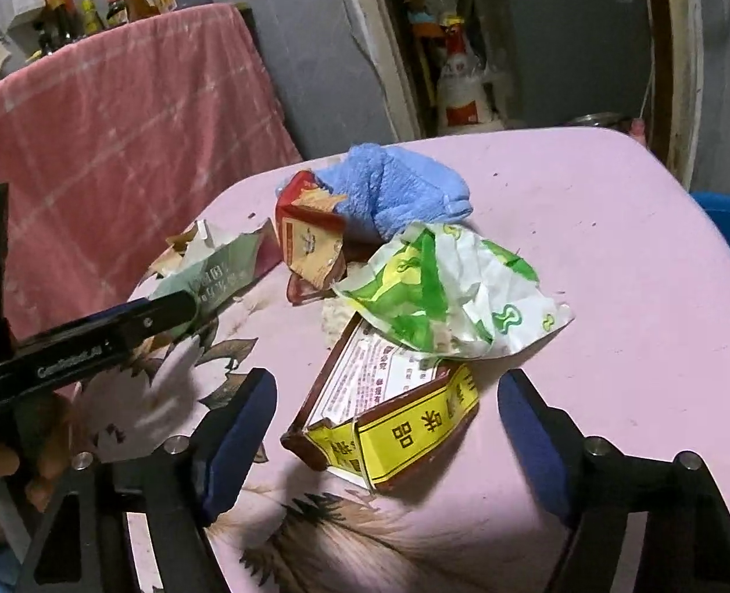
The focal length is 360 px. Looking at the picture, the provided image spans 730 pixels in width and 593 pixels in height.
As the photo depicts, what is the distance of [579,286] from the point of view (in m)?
0.147

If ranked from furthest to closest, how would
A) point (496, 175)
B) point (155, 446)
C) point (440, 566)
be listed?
point (496, 175), point (155, 446), point (440, 566)

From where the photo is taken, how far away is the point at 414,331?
123 mm

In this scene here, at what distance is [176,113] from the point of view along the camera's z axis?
0.369 meters

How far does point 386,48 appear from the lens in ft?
1.897

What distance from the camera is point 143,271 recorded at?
0.351m

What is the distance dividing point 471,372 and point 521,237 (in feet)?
0.296

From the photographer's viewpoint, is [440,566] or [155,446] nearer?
[440,566]

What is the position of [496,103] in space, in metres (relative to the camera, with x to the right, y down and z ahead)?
(0.571, -0.844, 1.333)

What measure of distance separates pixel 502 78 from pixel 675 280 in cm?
129.4

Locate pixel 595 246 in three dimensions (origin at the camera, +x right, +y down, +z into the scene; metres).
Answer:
(0.122, -0.025, 0.160)

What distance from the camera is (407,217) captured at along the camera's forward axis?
17.8 cm

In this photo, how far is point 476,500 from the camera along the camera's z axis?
0.101 meters

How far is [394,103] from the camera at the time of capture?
662mm

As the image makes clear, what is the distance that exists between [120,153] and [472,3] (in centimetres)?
146.9

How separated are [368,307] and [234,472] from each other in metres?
0.075

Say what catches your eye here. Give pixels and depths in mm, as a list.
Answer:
- pink floral cloth (619, 267): 145 mm

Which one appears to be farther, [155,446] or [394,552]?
[155,446]
